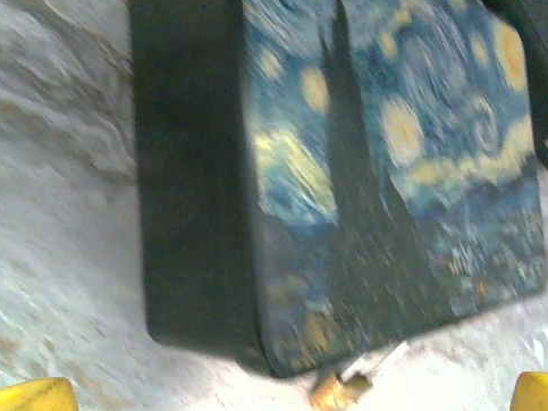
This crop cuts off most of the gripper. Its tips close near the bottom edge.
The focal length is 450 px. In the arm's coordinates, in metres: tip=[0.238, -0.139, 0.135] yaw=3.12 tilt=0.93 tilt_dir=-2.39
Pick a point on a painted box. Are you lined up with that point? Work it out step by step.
Painted box: pixel (336, 109)
Where the gripper would land if it went straight down: (79, 346)
Error right in the image ≈ 0.056 m
Error up in the image ≈ 0.089 m
Image right, in the arm's axes = (cos(yaw), sin(yaw)) = (cos(3.12), sin(3.12)) = (-1.000, 0.022)
Image up, in the arm's axes = (-sin(yaw), cos(yaw)) = (-0.022, -1.000)
Move = error right × image right + error up × image up = 0.056 × (-1.000, 0.022) + 0.089 × (-0.022, -1.000) = (-0.058, -0.088) m
Target = tip + move = (0.238, -0.139) + (-0.058, -0.088) = (0.180, -0.227) m
Distance to move = √((-0.058)² + (-0.088)²) = 0.105 m
Lined up (within 0.02 m)? 0.105 ≥ 0.02, so no
